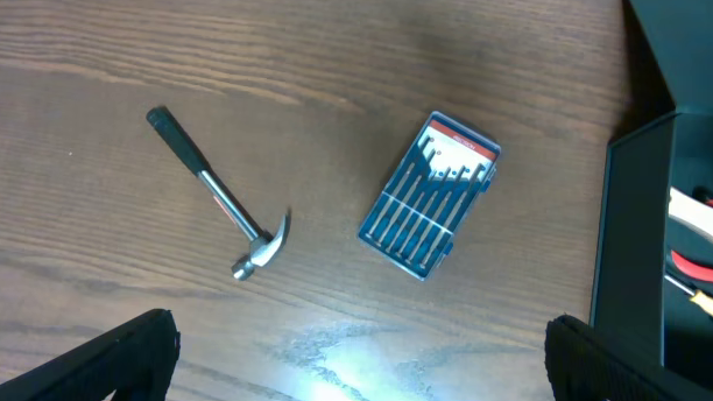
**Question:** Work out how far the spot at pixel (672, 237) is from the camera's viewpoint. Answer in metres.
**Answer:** 0.304 metres.

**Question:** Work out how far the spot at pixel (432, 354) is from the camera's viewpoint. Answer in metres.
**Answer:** 0.310 metres.

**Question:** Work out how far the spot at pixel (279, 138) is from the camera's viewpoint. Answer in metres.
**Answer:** 0.351 metres.

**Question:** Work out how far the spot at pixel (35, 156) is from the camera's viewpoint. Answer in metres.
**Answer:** 0.370 metres.

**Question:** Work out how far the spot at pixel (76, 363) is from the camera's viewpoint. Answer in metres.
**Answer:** 0.067 metres.

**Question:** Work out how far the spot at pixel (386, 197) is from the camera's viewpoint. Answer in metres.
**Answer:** 0.324 metres.

